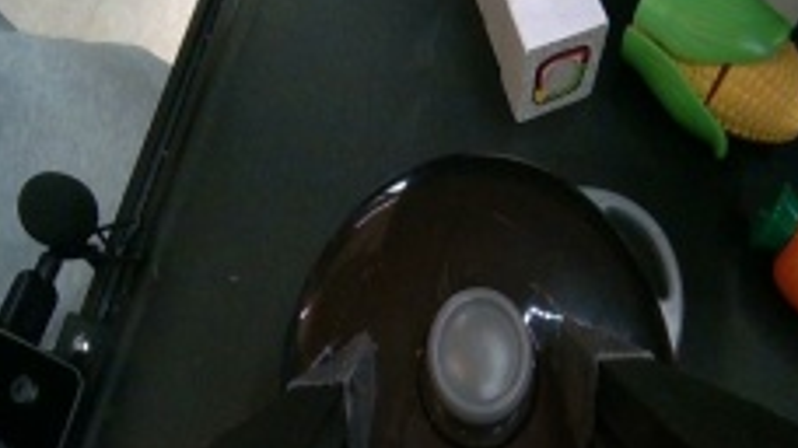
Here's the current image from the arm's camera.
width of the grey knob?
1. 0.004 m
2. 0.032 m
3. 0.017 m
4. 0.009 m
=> 2. 0.032 m
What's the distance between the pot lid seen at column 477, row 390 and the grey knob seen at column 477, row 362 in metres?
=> 0.006 m
